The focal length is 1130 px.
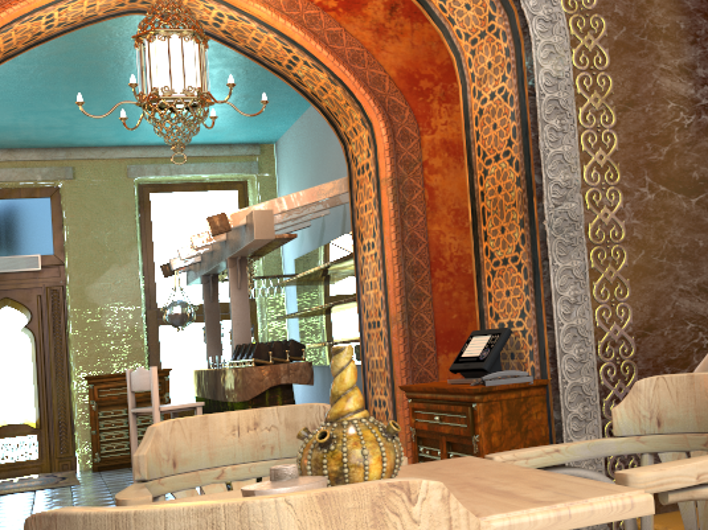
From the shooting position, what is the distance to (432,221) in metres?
9.58

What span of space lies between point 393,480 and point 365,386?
9026 millimetres

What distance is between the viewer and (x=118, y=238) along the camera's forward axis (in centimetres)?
1671

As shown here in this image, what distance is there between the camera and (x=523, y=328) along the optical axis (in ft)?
21.8

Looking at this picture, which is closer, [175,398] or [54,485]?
[54,485]

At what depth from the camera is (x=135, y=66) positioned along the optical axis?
40.6 ft

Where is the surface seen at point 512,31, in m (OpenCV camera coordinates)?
(0.91, -1.37, 6.55)

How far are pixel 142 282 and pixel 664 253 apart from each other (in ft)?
37.0

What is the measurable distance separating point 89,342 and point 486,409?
11.1 m

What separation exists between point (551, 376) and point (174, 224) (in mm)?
11359

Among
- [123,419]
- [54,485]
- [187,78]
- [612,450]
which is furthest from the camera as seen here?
[123,419]

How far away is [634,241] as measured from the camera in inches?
256

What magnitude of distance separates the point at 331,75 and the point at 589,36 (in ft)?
11.5

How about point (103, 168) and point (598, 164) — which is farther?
point (103, 168)

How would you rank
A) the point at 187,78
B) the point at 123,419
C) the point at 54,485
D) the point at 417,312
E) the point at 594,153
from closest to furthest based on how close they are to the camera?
the point at 594,153 < the point at 187,78 < the point at 417,312 < the point at 54,485 < the point at 123,419

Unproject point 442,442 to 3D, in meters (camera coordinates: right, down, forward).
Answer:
(0.57, 1.08, 6.91)

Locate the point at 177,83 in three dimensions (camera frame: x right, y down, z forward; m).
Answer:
(-1.18, -1.23, 8.08)

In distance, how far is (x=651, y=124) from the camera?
6590 mm

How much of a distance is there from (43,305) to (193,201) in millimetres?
2454

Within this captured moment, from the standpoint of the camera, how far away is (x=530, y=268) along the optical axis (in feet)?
21.4

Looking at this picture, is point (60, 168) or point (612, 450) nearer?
point (612, 450)

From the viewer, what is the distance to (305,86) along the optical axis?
407 inches

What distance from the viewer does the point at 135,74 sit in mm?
12701
